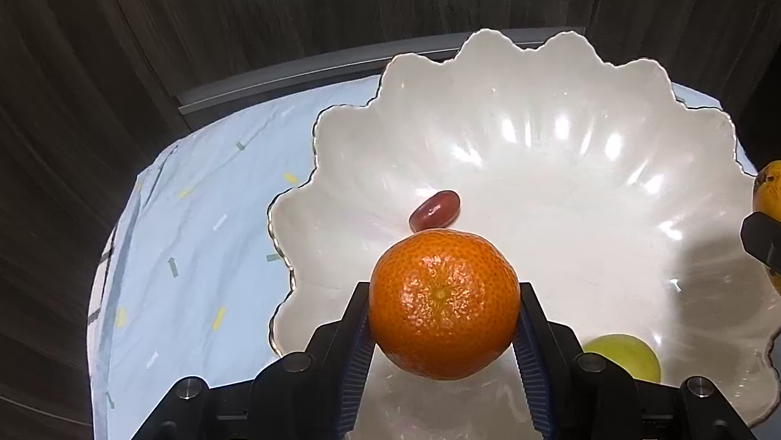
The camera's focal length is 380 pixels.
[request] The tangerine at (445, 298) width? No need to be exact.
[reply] Approx. 4 cm
